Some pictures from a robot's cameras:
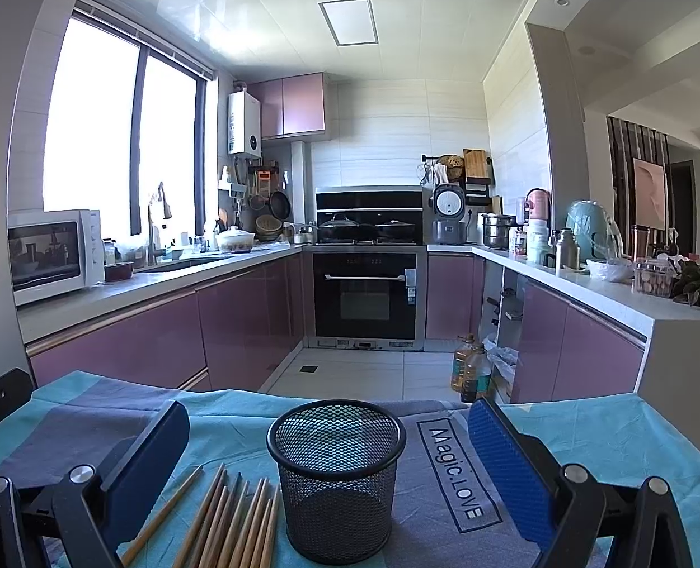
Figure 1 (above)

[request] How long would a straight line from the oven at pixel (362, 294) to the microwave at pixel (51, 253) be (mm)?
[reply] around 2040 mm
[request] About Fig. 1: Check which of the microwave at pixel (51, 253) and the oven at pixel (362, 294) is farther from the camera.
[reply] the oven
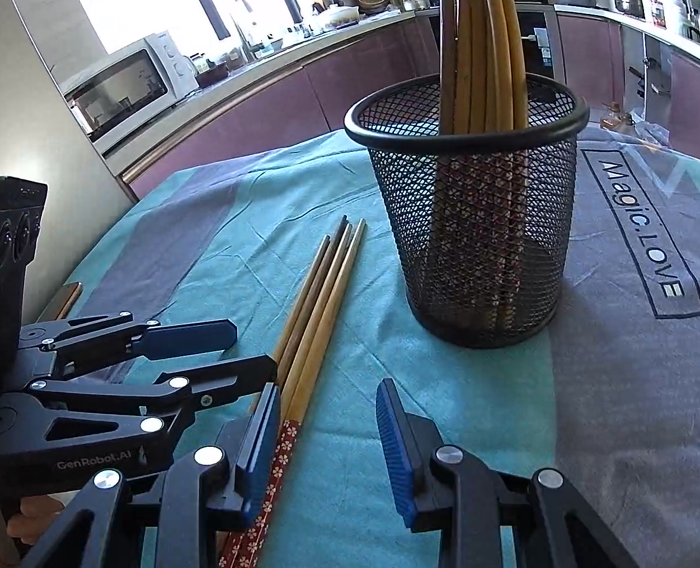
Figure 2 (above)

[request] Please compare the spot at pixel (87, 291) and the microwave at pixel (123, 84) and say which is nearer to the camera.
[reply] the spot at pixel (87, 291)
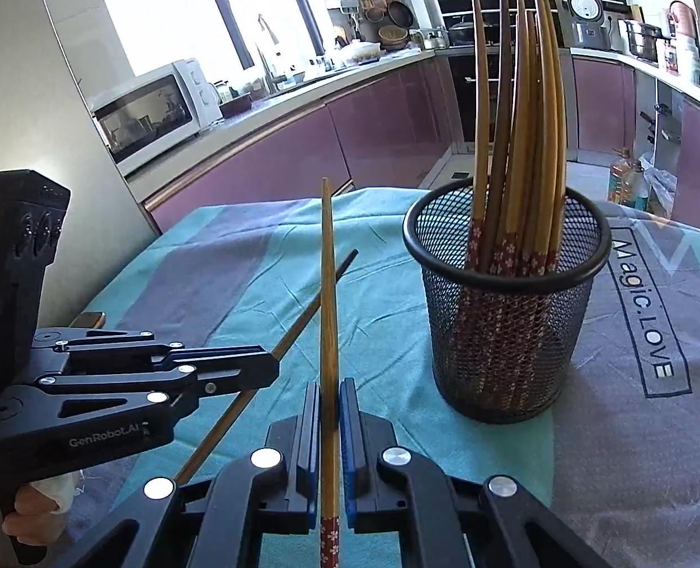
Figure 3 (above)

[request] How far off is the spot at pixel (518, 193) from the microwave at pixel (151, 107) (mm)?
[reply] around 953 mm
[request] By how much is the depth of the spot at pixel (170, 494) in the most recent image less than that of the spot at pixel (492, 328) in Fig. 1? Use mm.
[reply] 1874 mm
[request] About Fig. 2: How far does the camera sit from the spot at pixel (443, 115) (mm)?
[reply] around 131 mm
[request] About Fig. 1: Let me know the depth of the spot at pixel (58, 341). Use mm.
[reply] around 544 mm
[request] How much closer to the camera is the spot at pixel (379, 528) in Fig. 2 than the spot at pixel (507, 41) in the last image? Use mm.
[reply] 27 mm
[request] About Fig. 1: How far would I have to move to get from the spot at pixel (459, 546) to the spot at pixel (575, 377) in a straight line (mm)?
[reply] around 828 mm
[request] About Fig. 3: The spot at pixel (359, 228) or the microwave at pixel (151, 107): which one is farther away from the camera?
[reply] the microwave at pixel (151, 107)
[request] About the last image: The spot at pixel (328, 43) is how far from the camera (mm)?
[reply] around 1913 mm
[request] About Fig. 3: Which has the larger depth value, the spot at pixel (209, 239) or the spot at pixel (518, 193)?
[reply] the spot at pixel (209, 239)
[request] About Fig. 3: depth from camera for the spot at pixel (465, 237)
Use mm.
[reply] around 171 mm
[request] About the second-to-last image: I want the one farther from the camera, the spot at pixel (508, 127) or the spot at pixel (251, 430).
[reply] the spot at pixel (508, 127)
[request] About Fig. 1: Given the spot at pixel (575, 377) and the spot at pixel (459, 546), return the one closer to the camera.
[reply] the spot at pixel (459, 546)
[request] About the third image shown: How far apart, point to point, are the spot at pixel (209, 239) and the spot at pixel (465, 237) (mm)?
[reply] around 337 mm
